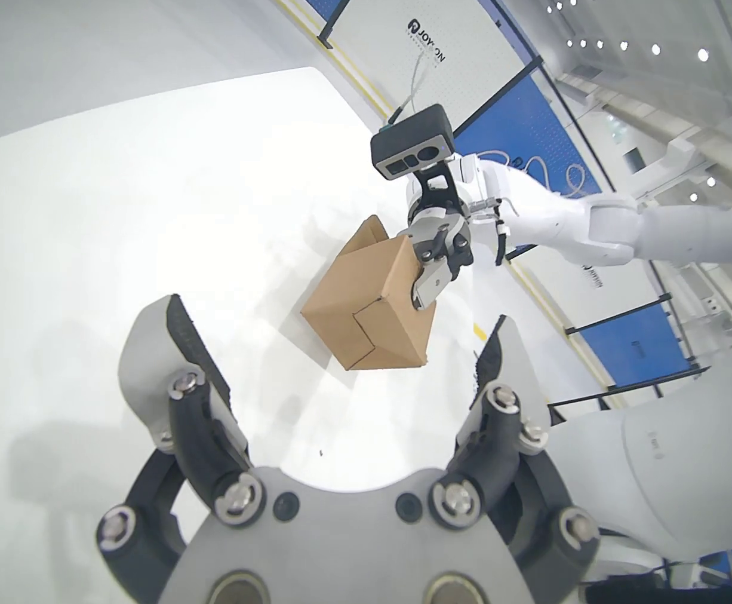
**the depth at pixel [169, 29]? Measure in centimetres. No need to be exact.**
124

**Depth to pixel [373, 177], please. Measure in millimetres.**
556

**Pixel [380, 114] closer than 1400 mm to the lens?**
no

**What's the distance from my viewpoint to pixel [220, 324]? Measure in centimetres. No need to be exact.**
23

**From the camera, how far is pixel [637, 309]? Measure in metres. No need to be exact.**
3.02

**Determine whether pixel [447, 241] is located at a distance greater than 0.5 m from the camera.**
no

